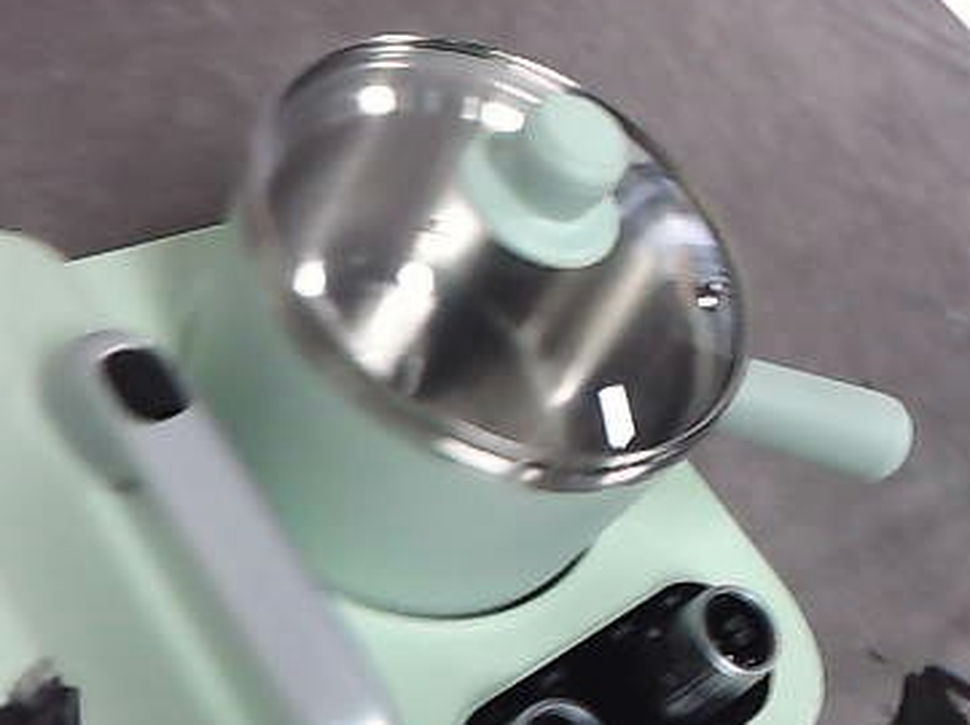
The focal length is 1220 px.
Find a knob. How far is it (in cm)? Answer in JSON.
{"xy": [557, 186], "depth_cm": 32.5}
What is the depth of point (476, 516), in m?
0.33
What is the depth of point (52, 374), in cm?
31.9
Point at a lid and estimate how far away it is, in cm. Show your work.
Pixel: (485, 256)
Edge pixels: (284, 96), (703, 431)
Span in the image = √((703 − 284)² + (431 − 96)²) = 536 px
Real span ≈ 15.2 cm
Depth = focal length × real span ÷ span in the image = 1220 × 15.2 ÷ 536 = 34.6 cm
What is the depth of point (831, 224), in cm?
69.2
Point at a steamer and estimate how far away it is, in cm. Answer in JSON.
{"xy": [393, 487], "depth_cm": 31.9}
